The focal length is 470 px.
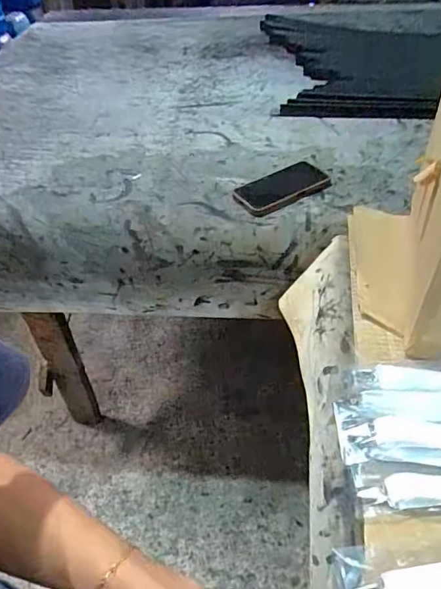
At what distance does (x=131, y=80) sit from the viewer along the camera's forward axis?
123.3 centimetres

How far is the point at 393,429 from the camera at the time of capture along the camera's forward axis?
45.5 centimetres

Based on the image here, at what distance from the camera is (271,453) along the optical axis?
127.8cm

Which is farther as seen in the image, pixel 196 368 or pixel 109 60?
pixel 196 368

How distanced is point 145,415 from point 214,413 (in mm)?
211

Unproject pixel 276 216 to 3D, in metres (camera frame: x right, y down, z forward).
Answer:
(0.091, -0.126, 0.769)

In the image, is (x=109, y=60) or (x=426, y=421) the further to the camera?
(x=109, y=60)

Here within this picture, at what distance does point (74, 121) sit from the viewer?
107.2cm

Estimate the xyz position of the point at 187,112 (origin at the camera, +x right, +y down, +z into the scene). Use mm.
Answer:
(-73, -408, 1066)

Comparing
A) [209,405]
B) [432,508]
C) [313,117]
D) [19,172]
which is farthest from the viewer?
[209,405]

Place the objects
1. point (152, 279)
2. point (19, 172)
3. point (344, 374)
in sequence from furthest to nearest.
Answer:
point (19, 172), point (152, 279), point (344, 374)

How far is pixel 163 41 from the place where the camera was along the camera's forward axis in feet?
4.636

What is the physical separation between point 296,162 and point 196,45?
73.4 cm

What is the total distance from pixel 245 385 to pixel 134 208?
79.8 centimetres

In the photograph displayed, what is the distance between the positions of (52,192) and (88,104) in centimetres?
39.4

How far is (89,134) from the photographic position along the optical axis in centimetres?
101.9

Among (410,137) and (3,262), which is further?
(410,137)

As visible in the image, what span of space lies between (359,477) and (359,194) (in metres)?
0.513

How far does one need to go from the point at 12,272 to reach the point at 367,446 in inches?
26.15

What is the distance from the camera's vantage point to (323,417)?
0.525 metres

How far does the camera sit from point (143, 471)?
4.229 ft

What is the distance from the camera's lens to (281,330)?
4.926ft

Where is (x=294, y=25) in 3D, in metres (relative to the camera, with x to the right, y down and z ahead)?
(0.214, -0.780, 1.381)
